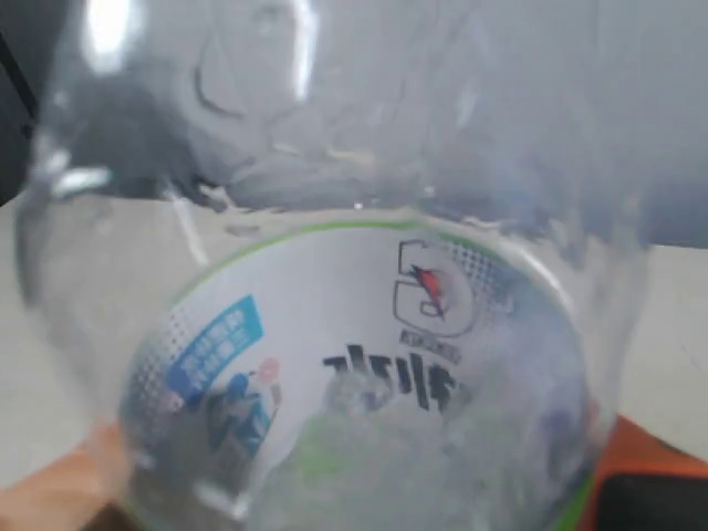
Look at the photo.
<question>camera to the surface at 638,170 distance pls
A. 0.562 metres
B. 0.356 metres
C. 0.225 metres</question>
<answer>A. 0.562 metres</answer>
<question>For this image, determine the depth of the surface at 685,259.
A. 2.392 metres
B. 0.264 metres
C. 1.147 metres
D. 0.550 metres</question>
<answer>D. 0.550 metres</answer>
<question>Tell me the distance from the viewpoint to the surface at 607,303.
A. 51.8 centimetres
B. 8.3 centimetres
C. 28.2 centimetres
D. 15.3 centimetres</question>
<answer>A. 51.8 centimetres</answer>
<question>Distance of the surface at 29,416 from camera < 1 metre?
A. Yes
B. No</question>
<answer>A. Yes</answer>
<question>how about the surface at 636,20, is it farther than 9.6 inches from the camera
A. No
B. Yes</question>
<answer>B. Yes</answer>
